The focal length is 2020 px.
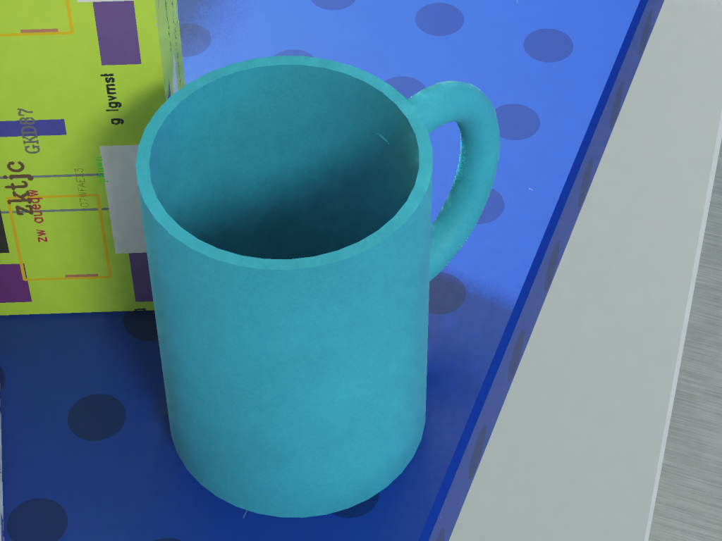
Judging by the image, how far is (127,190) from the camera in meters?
0.508

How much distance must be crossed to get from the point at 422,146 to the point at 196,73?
6.61 inches

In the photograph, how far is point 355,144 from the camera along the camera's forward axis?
48.5 cm

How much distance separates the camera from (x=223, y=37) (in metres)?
0.616

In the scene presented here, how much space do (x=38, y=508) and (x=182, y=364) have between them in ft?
0.203

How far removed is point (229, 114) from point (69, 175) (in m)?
0.050

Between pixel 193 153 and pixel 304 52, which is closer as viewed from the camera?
pixel 193 153

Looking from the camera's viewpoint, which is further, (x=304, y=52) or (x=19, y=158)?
(x=304, y=52)

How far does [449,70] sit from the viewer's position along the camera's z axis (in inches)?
23.84

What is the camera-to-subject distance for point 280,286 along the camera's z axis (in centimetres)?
43.4

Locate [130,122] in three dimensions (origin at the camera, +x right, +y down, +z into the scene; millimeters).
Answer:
(-56, -36, 490)

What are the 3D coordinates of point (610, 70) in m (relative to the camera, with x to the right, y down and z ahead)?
(0.075, -0.060, 0.605)

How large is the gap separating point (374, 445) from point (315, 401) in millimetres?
30

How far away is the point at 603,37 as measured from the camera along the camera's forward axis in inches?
24.19

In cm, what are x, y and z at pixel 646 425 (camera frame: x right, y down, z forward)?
(15.0, 8.1, 105.6)

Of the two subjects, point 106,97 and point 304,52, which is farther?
point 304,52

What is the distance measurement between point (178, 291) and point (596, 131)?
0.186 m

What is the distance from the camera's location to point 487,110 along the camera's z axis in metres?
0.495

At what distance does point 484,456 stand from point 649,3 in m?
0.529

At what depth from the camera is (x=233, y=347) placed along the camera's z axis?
0.453m

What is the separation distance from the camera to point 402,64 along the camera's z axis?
0.607 meters
